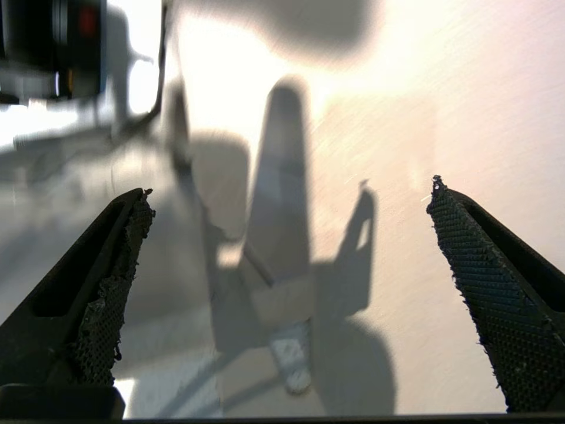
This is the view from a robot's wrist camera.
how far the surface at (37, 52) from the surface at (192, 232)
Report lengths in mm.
Roughly 87 mm.
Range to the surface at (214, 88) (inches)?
5.8 in.
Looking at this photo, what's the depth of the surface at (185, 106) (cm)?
I'd estimate 14.8 cm.
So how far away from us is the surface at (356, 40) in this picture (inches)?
I'd estimate 6.2 in.
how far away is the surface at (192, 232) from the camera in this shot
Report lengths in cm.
It's roughly 15.9 cm from the lens.
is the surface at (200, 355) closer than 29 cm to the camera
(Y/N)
Y
